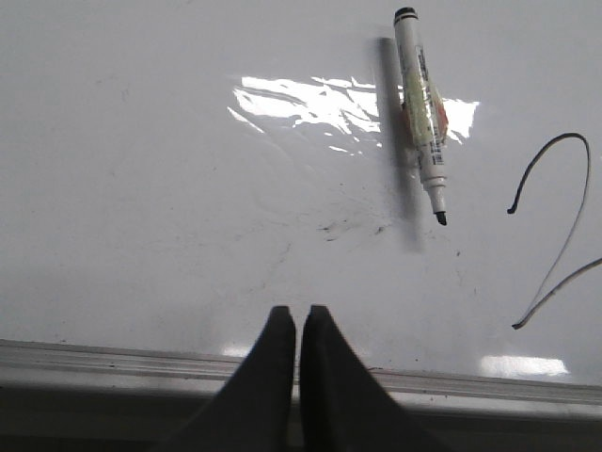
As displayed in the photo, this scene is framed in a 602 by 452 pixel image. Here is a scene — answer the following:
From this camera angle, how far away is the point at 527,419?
25.2cm

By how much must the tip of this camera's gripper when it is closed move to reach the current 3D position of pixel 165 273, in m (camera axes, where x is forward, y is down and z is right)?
(0.109, -0.001, -0.066)

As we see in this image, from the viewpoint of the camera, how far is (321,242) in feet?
0.828

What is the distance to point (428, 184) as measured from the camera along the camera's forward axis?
0.260 m

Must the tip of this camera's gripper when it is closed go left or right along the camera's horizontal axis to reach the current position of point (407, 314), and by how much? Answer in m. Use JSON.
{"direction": "right", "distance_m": 0.059}

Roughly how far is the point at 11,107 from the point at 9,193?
4.4 cm

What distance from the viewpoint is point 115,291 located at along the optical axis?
21.6 cm

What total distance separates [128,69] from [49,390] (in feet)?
0.523

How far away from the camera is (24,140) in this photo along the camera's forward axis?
0.735 feet

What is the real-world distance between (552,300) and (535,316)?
0.056 feet

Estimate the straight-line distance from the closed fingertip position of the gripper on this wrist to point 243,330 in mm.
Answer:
118

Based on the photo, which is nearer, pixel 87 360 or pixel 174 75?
pixel 87 360

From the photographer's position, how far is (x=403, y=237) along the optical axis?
0.267m

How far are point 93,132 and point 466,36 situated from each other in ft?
0.815

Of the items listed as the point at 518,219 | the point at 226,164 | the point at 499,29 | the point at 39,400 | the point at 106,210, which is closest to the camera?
the point at 39,400

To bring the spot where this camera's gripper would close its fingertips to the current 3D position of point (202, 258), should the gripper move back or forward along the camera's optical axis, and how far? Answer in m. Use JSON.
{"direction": "forward", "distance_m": 0.116}

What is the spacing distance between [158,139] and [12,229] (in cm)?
7.8

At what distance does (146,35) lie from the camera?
0.257m

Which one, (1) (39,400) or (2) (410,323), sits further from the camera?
(2) (410,323)

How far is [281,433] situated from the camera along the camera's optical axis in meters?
0.065

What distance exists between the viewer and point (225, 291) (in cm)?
23.1

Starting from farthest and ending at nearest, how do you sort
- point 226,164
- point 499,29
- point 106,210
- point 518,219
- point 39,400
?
point 499,29 > point 518,219 > point 226,164 > point 106,210 > point 39,400

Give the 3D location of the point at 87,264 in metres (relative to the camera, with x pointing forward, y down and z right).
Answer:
(0.216, 0.026, -0.099)

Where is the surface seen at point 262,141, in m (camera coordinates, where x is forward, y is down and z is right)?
(0.260, -0.037, -0.022)

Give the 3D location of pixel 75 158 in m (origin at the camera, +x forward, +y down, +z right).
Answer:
(0.229, -0.024, -0.110)

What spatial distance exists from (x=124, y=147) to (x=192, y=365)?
11.3 cm

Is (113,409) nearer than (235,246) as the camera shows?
Yes
